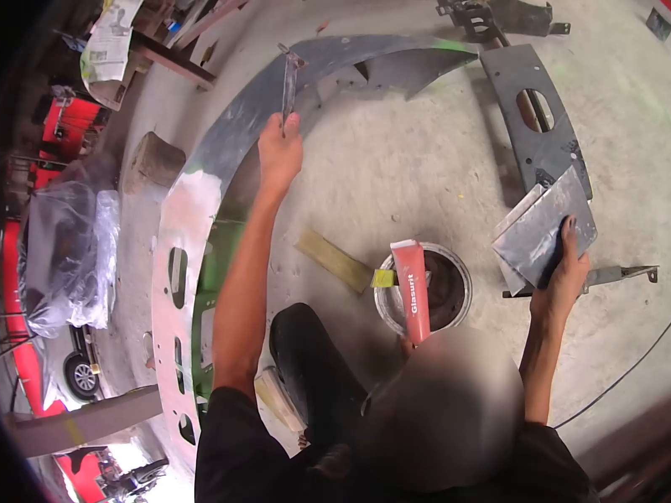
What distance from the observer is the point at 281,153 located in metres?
0.333

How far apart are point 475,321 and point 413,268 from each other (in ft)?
0.919

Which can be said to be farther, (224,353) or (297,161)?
(297,161)

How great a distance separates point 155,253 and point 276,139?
1.549ft

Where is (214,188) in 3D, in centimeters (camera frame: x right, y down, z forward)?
(-25.8, -13.2, 49.4)

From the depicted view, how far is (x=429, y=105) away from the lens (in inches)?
23.64

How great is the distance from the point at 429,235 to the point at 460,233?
2.99 inches

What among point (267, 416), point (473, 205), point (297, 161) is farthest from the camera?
point (267, 416)

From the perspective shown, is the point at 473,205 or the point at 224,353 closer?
the point at 224,353

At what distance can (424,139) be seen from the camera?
0.603m

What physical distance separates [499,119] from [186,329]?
37.69 inches

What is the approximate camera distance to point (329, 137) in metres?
0.713

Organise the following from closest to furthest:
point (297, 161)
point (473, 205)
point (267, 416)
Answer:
point (297, 161), point (473, 205), point (267, 416)

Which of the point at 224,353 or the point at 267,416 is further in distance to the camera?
the point at 267,416

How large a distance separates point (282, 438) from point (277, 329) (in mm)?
548

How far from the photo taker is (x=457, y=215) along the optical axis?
561mm

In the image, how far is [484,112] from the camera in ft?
1.762

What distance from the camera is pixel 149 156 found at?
0.854 metres

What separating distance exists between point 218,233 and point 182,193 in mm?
254

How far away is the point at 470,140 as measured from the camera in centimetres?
55.6

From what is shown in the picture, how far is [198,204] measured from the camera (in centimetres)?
50.5

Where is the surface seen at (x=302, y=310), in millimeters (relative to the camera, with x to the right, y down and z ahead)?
(-80, 142, 612)

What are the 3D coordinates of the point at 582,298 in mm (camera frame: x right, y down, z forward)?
(600, 115, 406)
